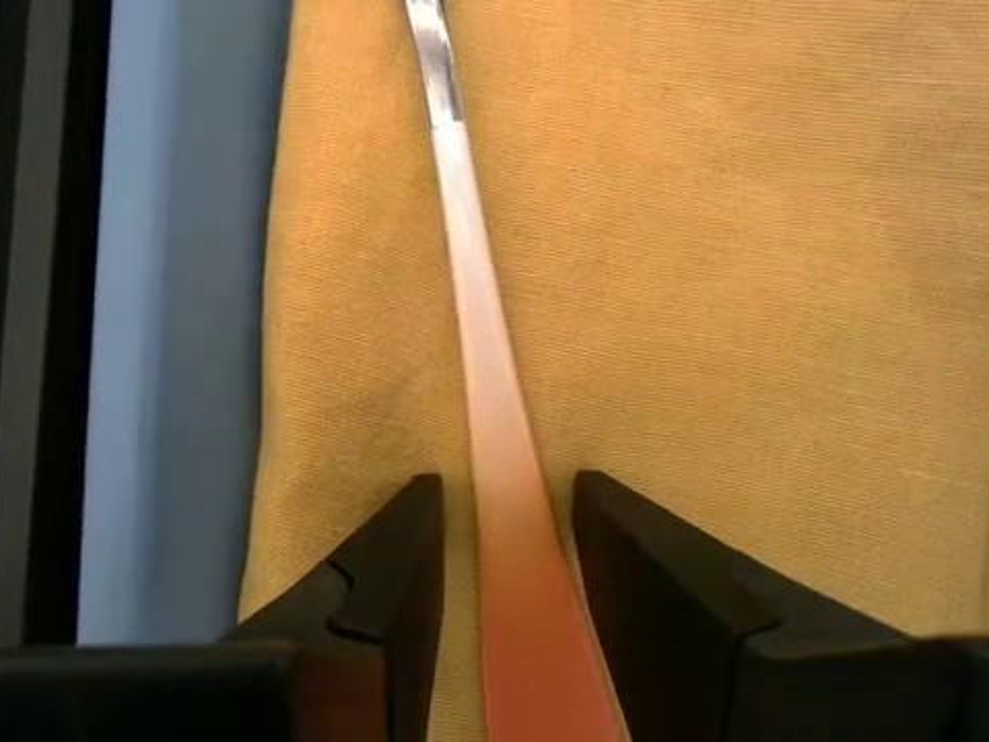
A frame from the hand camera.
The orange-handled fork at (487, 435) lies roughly 1.6 cm from the fingertips.
